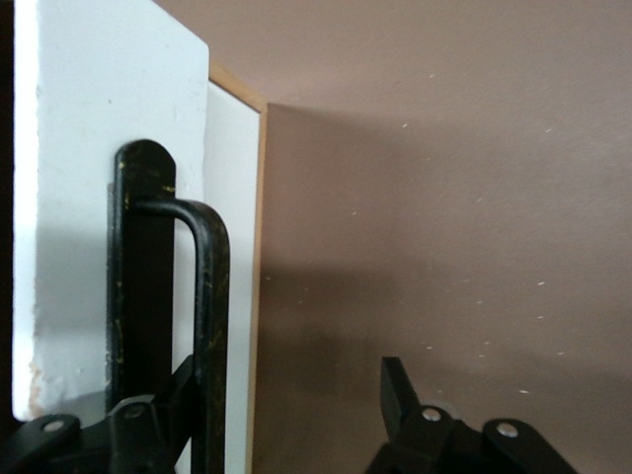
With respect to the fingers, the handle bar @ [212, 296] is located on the left.
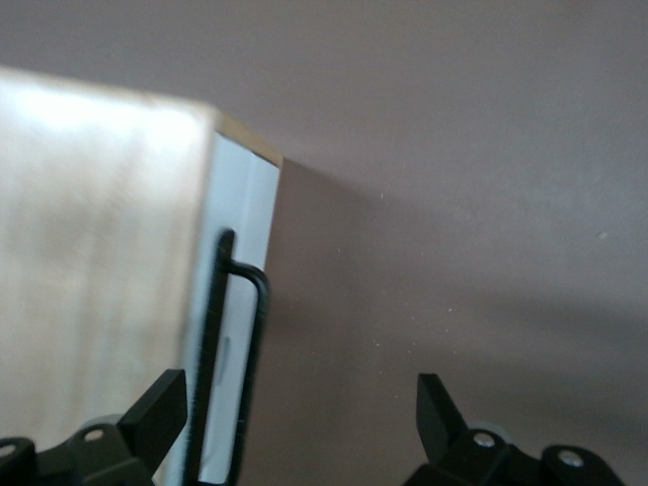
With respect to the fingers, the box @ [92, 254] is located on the left.
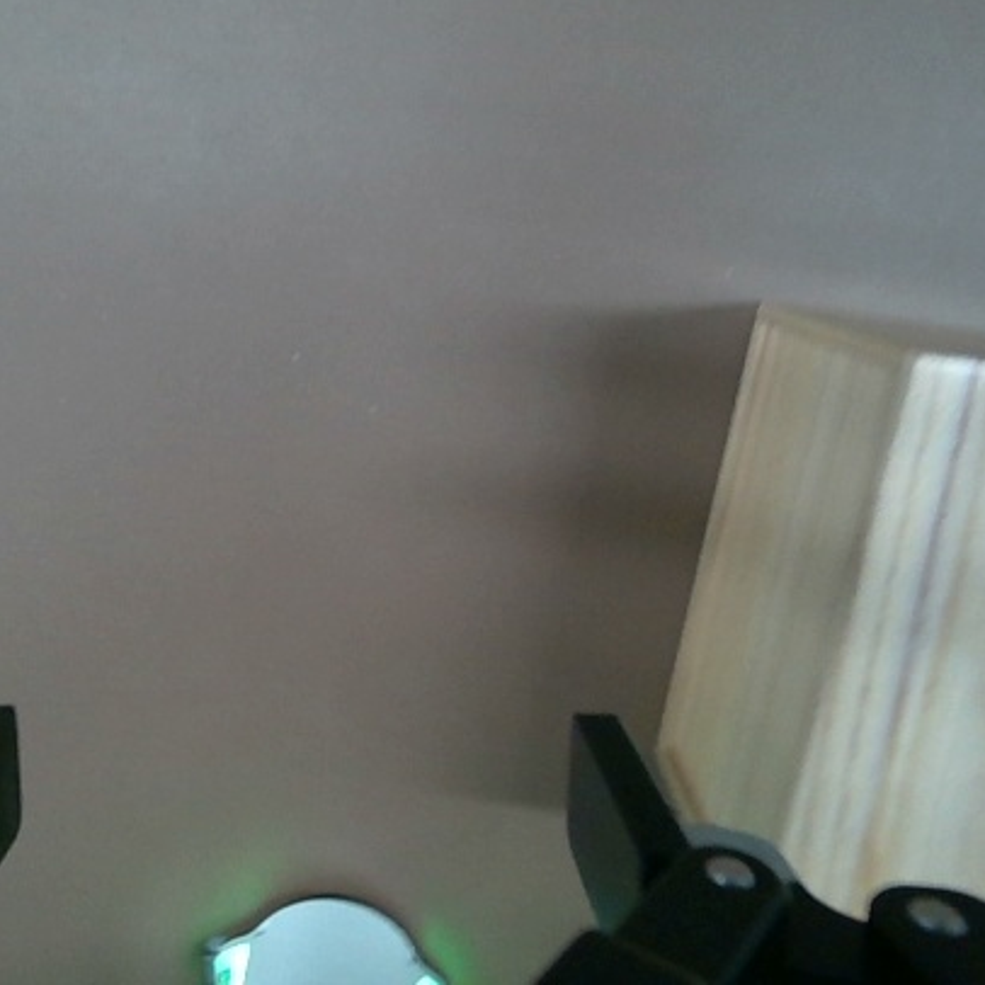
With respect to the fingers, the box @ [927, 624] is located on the right.
